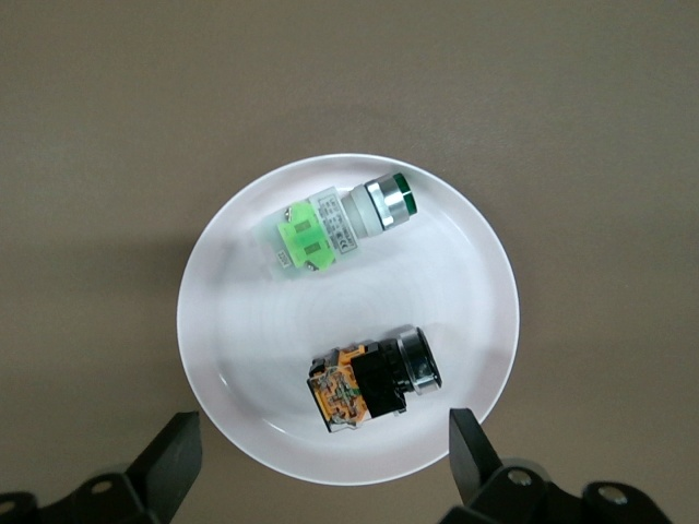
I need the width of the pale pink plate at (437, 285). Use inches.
7.3 inches

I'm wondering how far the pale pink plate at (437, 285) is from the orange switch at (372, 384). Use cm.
6.7 centimetres

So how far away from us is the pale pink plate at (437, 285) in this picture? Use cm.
24.1 centimetres

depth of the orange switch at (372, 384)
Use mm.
220 millimetres

